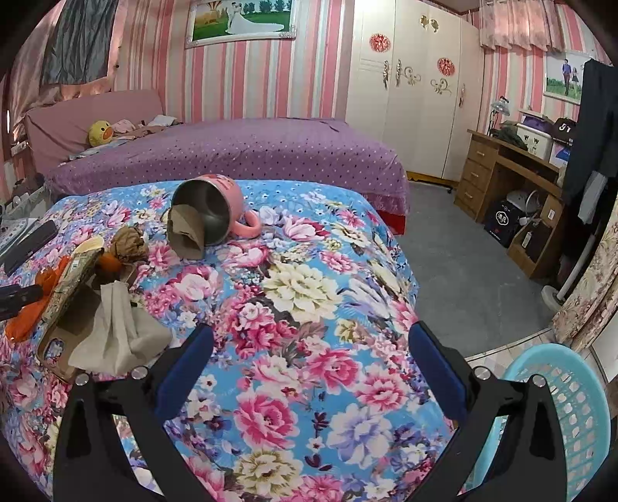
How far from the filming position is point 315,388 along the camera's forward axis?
0.133 meters

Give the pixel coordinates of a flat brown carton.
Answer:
(62, 344)

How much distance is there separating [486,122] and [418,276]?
2.322 m

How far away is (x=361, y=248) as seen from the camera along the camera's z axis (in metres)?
0.263

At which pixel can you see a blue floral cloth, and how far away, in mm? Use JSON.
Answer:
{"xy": [309, 309], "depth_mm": 185}

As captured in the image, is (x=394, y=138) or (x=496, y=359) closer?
(x=496, y=359)

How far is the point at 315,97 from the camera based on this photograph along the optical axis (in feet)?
7.606

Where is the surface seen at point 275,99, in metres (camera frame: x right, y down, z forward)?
(-0.394, -1.765, 2.303)

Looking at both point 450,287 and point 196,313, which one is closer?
point 196,313

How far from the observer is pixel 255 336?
164 mm

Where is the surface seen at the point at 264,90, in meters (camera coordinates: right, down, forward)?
(-0.516, -1.861, 2.228)

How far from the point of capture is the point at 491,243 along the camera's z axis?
53.68 inches

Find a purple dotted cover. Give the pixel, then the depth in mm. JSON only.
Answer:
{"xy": [240, 155], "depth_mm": 838}

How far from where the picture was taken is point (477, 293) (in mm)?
939

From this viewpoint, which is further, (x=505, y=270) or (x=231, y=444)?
(x=505, y=270)

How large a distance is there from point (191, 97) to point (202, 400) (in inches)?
123.73

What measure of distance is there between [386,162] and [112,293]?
3.137ft

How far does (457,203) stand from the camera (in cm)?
189.1

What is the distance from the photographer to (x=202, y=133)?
1.170 meters

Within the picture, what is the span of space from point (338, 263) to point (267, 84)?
2.801 meters
